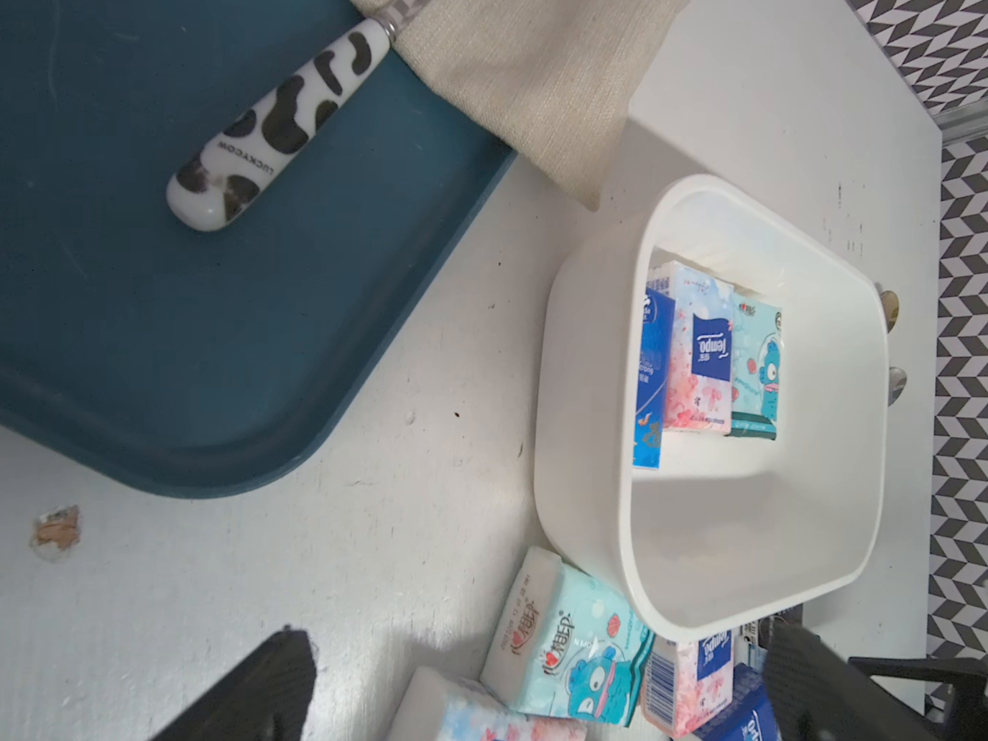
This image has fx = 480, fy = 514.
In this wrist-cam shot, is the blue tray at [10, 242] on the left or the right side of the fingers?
Left

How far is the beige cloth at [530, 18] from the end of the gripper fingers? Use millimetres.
201 millimetres

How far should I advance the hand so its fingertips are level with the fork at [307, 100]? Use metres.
0.096 metres

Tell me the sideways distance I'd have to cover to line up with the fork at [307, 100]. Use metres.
Left: 0.058 metres

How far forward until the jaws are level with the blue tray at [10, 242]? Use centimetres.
5.2 centimetres

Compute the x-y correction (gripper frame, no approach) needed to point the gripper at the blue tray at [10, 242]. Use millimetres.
Left: 118 millimetres / up: 60 millimetres

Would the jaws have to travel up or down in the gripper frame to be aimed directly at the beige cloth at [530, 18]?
Up

